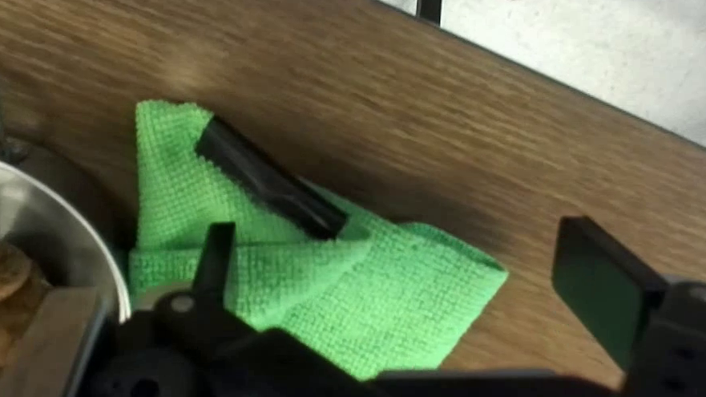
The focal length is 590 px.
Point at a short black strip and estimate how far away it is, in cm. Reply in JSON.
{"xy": [271, 180], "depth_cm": 17.3}
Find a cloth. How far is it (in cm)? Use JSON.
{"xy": [405, 289], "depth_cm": 18.8}
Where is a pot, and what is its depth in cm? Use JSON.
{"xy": [47, 221], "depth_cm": 18.4}
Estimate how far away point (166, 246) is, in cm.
18.1
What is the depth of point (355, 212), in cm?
17.8
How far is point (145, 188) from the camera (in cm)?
17.7
